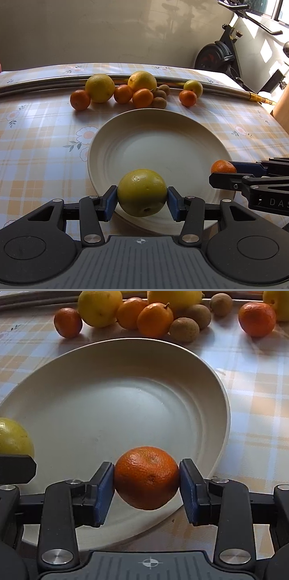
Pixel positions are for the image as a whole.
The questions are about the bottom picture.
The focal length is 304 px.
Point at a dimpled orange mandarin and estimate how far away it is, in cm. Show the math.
Location: (147, 477)
Edge pixels: (146, 446), (146, 510)
Span in pixels = 510 - 446 = 64 px
Physical span ≈ 2.9 cm
Depth = focal length × physical span / span in pixels = 304 × 2.9 / 64 = 13.8 cm
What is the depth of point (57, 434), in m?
0.250
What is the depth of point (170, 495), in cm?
12.9
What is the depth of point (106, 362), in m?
0.288
